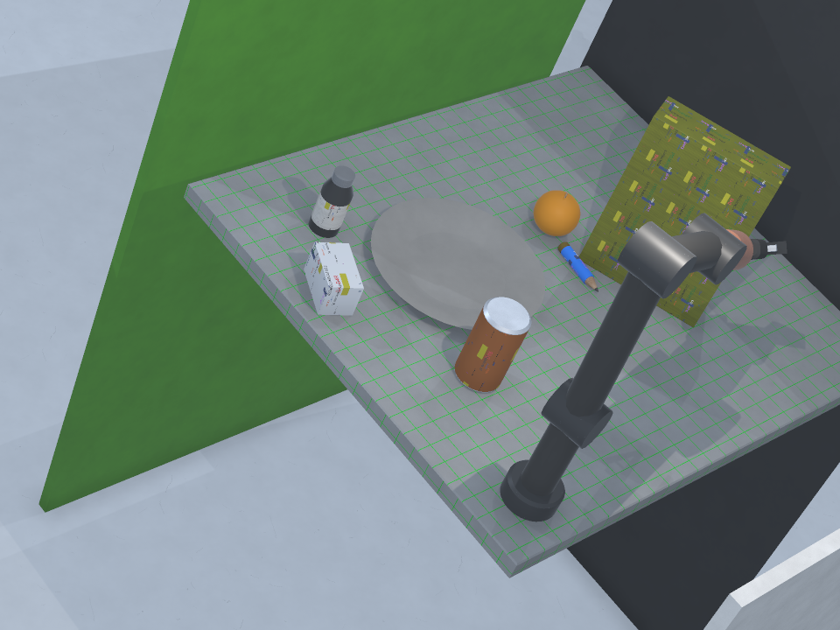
Tell me how far into the scene the plate seen at (454, 260) sits, measured from the camera. Answer in a sentence. -> I'd estimate 2.71 m.
Tell me how far into the scene the bottle seen at (332, 203) sits, measured from the camera. Answer in a sentence. -> I'd estimate 2.62 m.
Tell me how far into the scene point (400, 161) sits, measured from the camera. Answer in a sentence. -> I'd estimate 2.83 m.
Tell me how far into the scene the marker seen at (577, 265) sits, measured from the camera. Answer in a sentence. -> I'd estimate 2.77 m.
